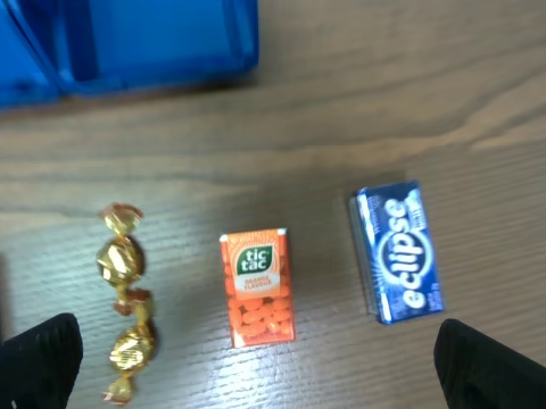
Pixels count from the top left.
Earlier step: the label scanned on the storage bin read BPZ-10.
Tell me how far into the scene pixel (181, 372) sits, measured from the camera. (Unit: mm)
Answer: 211 mm.
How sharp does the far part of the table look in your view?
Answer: Blurry and out of focus
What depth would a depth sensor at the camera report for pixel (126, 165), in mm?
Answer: 218 mm.
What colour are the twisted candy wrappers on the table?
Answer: Gold
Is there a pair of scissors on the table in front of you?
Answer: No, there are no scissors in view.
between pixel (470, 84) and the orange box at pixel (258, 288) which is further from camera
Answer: Pixel (470, 84).
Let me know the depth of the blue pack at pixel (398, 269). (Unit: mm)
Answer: 215 mm.
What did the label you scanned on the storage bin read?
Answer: BPZ-10
